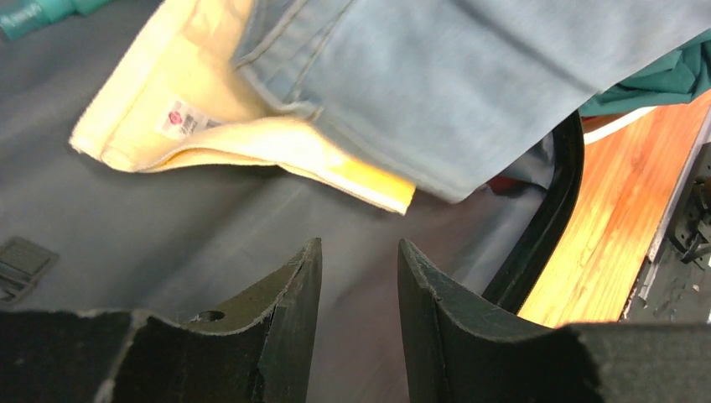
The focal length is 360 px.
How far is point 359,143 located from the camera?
0.217m

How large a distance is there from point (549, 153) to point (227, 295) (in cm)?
25.1

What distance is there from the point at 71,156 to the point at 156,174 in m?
0.049

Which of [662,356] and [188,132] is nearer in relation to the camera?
[662,356]

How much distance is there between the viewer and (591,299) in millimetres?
387

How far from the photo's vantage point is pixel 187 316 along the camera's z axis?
0.221 metres

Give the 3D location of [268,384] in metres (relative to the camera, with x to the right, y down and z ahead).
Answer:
(-0.016, 0.031, 0.062)

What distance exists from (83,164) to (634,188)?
22.40 inches

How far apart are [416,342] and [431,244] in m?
0.165

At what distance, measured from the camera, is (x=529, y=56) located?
179 millimetres

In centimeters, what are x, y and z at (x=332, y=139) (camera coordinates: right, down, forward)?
(-1.8, -4.0, 22.4)

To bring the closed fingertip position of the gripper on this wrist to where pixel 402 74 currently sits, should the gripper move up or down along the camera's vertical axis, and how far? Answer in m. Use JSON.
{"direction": "up", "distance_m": 0.088}

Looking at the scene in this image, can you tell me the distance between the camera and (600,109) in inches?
13.41

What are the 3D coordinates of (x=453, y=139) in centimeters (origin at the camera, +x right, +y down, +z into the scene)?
(5.2, -3.7, 20.5)

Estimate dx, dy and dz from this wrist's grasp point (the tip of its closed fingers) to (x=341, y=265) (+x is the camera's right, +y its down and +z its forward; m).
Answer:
(-0.013, 0.027, 0.114)

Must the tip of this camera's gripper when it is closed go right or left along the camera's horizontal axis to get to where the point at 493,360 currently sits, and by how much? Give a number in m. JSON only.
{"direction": "right", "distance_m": 0.018}

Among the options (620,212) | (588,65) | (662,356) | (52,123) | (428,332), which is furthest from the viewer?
(620,212)

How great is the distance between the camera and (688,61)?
35.5cm

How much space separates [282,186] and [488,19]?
16.6cm

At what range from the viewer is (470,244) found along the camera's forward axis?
0.796 ft

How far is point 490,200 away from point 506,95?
9.5 centimetres

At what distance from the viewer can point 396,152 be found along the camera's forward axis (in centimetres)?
21.4

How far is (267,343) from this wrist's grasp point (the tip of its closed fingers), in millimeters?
90

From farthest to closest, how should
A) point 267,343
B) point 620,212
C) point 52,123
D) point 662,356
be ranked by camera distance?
point 620,212, point 52,123, point 267,343, point 662,356

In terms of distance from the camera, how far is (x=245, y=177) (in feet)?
0.841

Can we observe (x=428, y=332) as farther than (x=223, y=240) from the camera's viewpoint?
No

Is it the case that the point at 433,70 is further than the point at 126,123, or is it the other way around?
the point at 126,123
